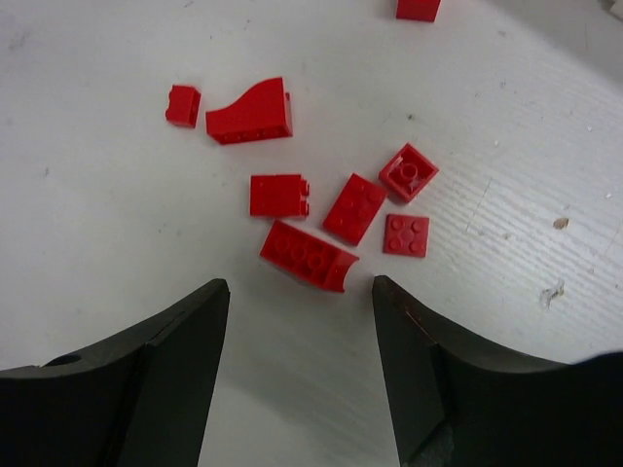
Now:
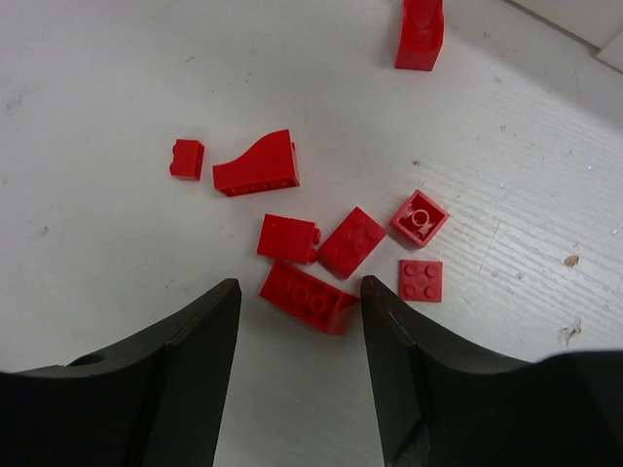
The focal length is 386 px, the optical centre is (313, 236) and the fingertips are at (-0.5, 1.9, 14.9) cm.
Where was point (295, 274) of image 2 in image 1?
[293, 234]
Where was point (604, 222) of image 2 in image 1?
[599, 185]
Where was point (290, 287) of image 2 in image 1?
[289, 246]
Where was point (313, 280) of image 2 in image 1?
[312, 239]
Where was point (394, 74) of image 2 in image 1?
[395, 24]
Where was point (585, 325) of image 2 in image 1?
[568, 287]
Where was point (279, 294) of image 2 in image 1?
[278, 253]
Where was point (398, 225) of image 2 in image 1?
[387, 179]
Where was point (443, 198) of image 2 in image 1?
[435, 155]
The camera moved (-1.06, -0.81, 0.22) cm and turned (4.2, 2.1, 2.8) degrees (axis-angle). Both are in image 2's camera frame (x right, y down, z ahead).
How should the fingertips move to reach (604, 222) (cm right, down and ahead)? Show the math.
Match in image 1: (599, 185)
Lens distortion: small
Without the rotation = (599, 185) rotated by (-4.2, -2.1, -2.8) degrees = (573, 201)
Parallax in x = 573 - 604 = -31 px
Pixels from centre = 573 - 313 = 260 px
Depth = (focal length · move right - pixels from centre · move ahead) / parallax = (386 · (-1.06) - 260 · 0.22) / (-31) = (-409.16 - 57.2) / (-31) = -466.36 / (-31) = 15.0 cm
Right of the camera ≈ 11.5 cm
Down from the camera ≈ -0.6 cm
Offset = (right, down, depth) - fingertips = (11.5, -0.6, 15.0) - (-0.5, 1.9, 14.9) = (12.0, -2.5, 0.1) cm
Would the fingertips close on that exact spot? no
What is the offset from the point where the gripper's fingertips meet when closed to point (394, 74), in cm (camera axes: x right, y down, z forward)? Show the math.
Match in image 1: (395, 24)
Lens distortion: small
Without the rotation = (395, 24) rotated by (-4.2, -2.1, -2.8) degrees = (368, 57)
Parallax in x = 368 - 394 = -26 px
Pixels from centre = 368 - 313 = 55 px
Depth = (focal length · move right - pixels from centre · move ahead) / parallax = (386 · (-1.06) - 55 · 0.22) / (-26) = (-409.16 - 12.1) / (-26) = -421.26 / (-26) = 16.2 cm
Right of the camera = (x - centre x) · depth / focal length = (394 - 313) · 16.2 / 386 = 3.4 cm
Down from the camera = (y - centre y) · depth / focal length = (74 - 236) · 16.2 / 386 = -6.8 cm
Offset = (right, down, depth) - fingertips = (3.4, -6.8, 16.2) - (-0.5, 1.9, 14.9) = (3.9, -8.7, 1.3) cm
Would the fingertips close on that exact spot? no
